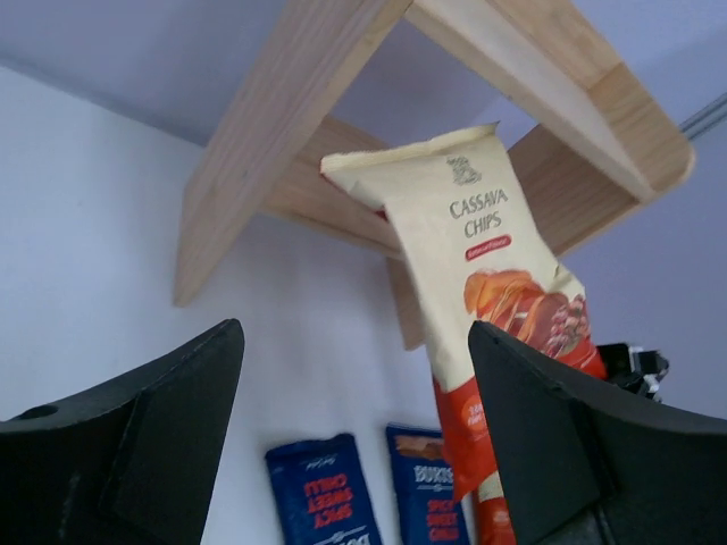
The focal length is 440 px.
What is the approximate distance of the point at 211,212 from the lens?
19.17 inches

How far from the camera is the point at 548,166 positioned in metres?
0.609

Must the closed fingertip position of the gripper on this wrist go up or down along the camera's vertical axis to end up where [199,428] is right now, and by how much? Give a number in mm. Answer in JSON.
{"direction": "down", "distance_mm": 19}

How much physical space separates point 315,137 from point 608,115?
370mm

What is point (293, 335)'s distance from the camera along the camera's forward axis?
625 mm

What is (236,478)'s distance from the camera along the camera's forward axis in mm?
476

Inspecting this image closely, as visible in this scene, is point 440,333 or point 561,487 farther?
point 440,333

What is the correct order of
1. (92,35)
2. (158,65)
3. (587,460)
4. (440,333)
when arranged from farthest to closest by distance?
(158,65) → (92,35) → (440,333) → (587,460)

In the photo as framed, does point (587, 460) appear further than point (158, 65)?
No

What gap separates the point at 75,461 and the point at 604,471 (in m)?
0.081

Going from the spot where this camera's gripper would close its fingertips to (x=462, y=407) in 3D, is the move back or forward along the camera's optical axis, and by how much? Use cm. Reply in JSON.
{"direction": "forward", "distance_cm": 14.8}

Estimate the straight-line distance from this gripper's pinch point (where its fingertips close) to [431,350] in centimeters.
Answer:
16.2

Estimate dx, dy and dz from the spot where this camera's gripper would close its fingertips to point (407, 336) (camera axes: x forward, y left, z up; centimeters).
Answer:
(61.2, -7.4, -8.4)

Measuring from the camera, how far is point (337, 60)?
31.6 cm

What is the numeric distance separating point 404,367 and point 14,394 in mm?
511

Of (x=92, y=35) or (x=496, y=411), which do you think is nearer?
(x=496, y=411)

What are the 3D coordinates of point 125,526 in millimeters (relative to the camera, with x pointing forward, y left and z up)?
(77, 42, -44)

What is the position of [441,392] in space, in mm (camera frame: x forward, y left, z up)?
(305, -52, -80)

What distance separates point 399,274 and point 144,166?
1.466 ft

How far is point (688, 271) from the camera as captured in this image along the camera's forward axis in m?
0.793

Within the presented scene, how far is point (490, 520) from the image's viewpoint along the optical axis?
62.3 cm

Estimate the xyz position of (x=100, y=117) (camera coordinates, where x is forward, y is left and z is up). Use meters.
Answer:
(0.615, 0.372, 0.224)

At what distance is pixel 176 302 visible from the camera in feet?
1.742

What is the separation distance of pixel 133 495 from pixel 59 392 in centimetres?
42.7

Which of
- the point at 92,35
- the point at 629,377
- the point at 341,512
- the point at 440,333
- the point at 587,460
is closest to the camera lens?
the point at 587,460

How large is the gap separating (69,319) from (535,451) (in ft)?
1.636

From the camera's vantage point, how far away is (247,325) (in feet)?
1.929
